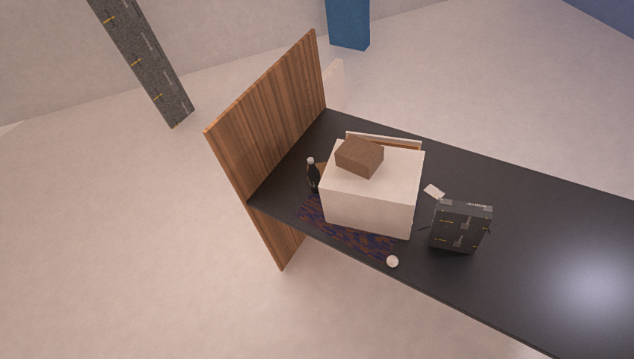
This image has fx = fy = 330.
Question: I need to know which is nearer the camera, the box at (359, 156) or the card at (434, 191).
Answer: the box

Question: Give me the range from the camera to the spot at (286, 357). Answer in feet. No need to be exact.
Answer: Around 7 feet.

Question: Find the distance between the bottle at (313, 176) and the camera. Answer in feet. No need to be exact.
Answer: It's about 5 feet away.

